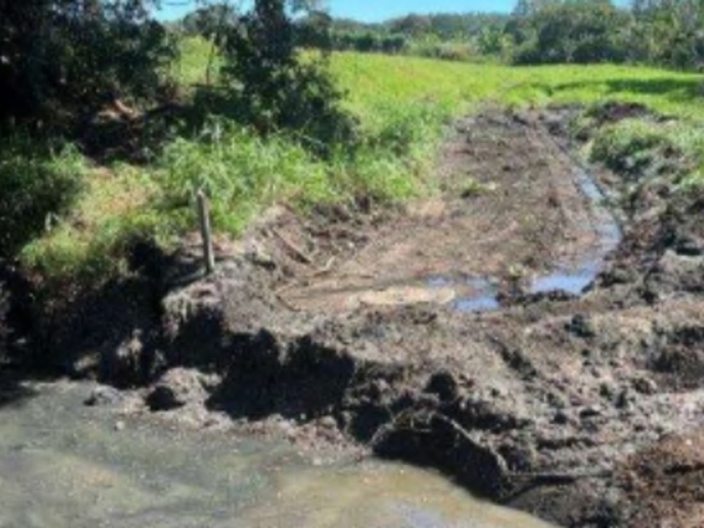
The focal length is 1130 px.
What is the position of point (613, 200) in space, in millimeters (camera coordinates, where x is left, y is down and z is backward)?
(-4584, -1113, -19725)

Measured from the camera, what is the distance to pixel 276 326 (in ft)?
37.7

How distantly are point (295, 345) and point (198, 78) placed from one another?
13.1 meters

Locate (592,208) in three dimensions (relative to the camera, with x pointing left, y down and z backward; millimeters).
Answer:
(-4072, -939, -19089)

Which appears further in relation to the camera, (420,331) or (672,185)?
(672,185)

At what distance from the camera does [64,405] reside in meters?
11.4

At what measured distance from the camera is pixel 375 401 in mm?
9890

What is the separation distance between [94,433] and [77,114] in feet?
33.7

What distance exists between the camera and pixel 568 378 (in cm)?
964

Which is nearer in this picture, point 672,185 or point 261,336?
point 261,336

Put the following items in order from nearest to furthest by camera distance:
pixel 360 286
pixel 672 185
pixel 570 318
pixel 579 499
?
pixel 579 499 → pixel 570 318 → pixel 360 286 → pixel 672 185

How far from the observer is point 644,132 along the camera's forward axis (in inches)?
917

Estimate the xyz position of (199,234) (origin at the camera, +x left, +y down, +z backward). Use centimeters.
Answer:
(182, -35, -1362)

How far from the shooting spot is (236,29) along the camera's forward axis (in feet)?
65.8

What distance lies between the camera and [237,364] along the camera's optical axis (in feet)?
37.1

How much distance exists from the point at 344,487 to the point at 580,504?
1.92m

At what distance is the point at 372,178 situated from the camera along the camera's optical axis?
18.3 m

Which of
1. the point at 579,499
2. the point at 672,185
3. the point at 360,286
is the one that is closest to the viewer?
the point at 579,499

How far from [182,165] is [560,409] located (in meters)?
7.32

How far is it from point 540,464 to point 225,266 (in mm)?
5422

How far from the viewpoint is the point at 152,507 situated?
8.94m

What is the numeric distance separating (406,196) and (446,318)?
7812mm

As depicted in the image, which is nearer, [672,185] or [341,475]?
[341,475]
